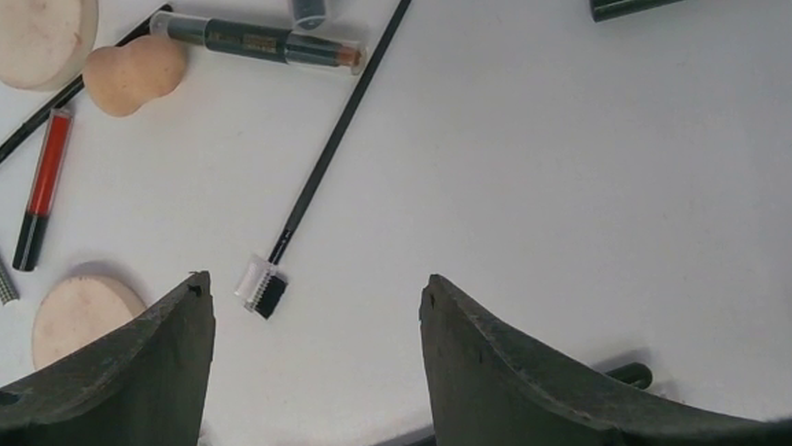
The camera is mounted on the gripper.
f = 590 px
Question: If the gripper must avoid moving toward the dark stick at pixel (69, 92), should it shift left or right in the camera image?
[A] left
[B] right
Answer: B

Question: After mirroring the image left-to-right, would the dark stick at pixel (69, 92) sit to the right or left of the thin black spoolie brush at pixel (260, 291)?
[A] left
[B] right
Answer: B

